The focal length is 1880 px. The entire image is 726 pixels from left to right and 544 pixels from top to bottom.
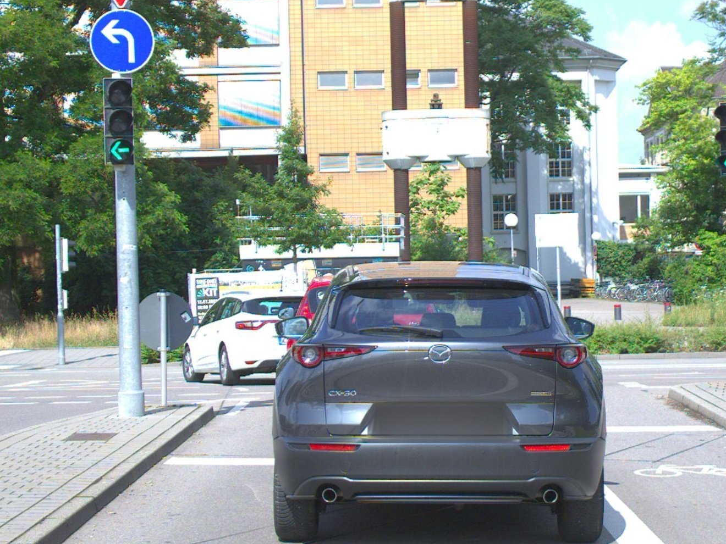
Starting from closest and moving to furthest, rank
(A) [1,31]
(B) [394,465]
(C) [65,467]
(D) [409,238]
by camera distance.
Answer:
(B) [394,465] < (C) [65,467] < (A) [1,31] < (D) [409,238]

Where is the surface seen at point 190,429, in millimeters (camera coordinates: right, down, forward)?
(-1540, 1396, 16817)

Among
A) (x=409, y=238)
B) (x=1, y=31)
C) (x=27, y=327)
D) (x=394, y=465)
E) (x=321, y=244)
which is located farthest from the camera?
(x=409, y=238)

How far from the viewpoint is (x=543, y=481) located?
30.3 ft

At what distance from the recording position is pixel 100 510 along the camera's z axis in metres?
11.1

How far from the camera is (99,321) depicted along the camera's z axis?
58.5 meters

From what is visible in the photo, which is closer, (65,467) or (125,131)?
(65,467)

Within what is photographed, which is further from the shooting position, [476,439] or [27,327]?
[27,327]

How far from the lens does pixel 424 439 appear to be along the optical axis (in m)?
9.45

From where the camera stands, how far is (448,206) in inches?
2827

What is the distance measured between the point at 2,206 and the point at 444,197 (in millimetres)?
20630

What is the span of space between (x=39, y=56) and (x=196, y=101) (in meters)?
7.96

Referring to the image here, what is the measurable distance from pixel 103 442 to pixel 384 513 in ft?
19.4

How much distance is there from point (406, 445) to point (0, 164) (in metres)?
47.8

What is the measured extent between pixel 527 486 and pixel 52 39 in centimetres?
4752

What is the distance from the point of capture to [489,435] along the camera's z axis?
9378 millimetres

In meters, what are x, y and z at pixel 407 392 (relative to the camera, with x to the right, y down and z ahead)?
(0.22, 0.60, 9.34)

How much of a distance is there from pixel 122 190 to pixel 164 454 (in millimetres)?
43453

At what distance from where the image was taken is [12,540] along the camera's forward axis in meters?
9.66

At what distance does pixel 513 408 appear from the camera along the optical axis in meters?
9.29

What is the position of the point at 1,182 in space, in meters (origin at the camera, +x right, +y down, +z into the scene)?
(-10.45, -2.58, 54.89)

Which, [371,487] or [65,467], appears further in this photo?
[65,467]

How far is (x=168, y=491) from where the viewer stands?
1269 cm
